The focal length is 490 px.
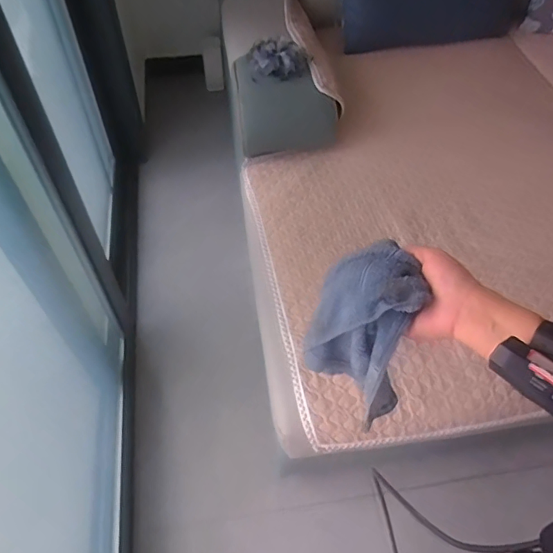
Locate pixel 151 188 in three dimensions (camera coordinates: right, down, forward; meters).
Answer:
(-0.494, -0.346, 1.933)

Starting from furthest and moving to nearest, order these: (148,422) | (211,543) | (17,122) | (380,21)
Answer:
(380,21) > (148,422) > (211,543) > (17,122)

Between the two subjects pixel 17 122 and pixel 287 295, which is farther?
pixel 287 295

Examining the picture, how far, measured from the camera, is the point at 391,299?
0.475 meters

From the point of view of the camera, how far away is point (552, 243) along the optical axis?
1.146 m

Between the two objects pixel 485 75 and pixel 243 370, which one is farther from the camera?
pixel 485 75

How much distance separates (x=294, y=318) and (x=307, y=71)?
708mm

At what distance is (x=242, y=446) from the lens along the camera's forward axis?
1325 mm

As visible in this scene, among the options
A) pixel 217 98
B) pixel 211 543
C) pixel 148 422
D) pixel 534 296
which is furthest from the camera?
pixel 217 98

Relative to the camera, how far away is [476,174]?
126.5cm

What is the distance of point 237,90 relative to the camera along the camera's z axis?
1.390m

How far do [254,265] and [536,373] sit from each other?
2.757 feet

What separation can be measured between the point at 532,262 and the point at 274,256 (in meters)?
0.593

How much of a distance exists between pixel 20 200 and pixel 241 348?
2.595ft

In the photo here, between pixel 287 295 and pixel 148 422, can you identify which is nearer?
pixel 287 295

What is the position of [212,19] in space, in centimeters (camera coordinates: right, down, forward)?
(-26.8, -107.7, 205.4)

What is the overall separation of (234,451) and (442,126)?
1086mm

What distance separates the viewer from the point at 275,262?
3.675 feet

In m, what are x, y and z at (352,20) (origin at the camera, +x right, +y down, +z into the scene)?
(0.267, -0.897, 1.715)

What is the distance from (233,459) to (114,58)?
131.5 centimetres

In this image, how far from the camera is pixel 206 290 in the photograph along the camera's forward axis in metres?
1.546

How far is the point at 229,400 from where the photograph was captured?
139.7cm

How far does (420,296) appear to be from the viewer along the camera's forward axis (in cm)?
47.4
